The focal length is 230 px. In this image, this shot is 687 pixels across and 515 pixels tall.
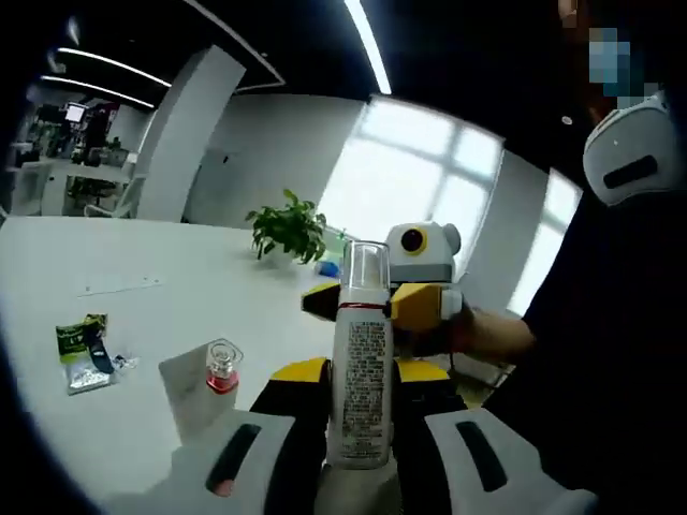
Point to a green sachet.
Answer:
[84,346]

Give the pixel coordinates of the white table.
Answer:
(130, 312)

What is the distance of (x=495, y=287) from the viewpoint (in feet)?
6.733

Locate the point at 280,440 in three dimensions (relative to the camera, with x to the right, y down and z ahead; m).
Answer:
(-0.020, 0.054, 0.049)

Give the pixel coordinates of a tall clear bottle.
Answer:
[363, 333]

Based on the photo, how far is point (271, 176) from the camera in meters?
2.691

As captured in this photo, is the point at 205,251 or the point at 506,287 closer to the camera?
the point at 205,251

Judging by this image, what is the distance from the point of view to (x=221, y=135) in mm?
2903

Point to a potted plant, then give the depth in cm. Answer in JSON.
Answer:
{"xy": [287, 226], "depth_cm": 93.6}

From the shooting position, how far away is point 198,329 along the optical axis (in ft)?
1.333

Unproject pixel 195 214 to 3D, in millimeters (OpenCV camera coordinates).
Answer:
(-2470, -709, 3040)

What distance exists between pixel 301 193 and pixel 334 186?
16.19 inches

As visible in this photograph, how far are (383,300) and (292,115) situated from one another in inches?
129.01

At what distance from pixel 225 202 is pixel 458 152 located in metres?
3.117

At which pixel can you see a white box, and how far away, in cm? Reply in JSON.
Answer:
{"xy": [185, 386], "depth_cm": 14.1}

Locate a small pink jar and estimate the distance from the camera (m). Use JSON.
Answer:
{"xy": [222, 366], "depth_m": 0.185}

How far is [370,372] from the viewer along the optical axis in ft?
0.310

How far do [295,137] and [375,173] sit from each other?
116.8cm

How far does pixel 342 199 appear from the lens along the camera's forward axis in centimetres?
251.8

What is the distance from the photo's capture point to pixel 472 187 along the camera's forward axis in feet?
6.998

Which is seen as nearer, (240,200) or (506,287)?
(506,287)

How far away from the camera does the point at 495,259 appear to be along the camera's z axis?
2.052 metres

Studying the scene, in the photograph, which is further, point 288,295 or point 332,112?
point 332,112
